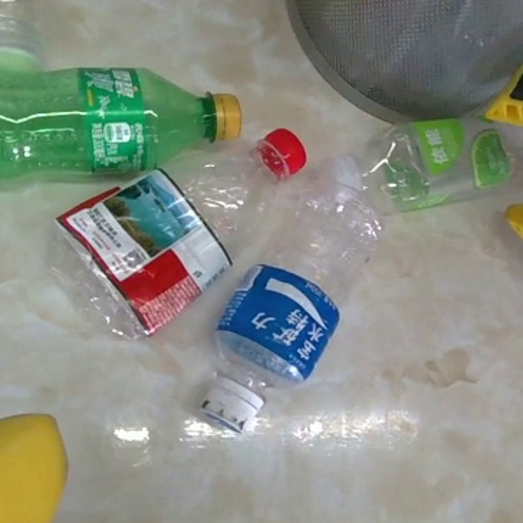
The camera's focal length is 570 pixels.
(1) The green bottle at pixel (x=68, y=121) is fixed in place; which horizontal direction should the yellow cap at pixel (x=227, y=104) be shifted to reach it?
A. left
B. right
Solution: A
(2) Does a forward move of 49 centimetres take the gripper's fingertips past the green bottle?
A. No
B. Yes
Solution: B
